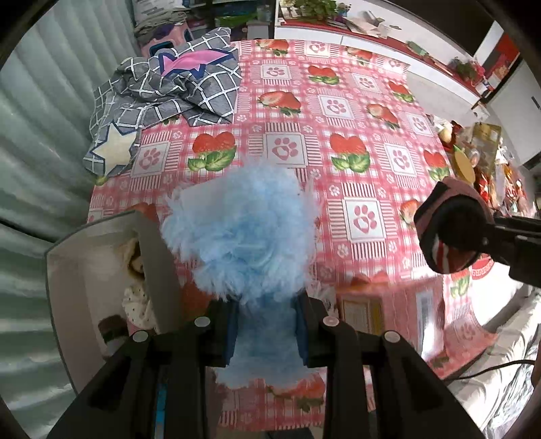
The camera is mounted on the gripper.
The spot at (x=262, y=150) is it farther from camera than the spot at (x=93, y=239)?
Yes.
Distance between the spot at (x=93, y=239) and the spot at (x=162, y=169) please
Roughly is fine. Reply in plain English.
About 7 in apart.
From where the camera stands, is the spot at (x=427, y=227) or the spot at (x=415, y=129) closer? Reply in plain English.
The nearer one is the spot at (x=427, y=227).
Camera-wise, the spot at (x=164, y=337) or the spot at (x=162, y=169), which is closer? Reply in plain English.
The nearer one is the spot at (x=164, y=337).
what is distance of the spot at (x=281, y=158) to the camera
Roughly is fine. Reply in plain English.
The spot at (x=281, y=158) sits about 13 in away.
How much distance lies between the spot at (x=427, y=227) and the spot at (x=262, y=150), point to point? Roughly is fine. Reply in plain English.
I get 11 in.
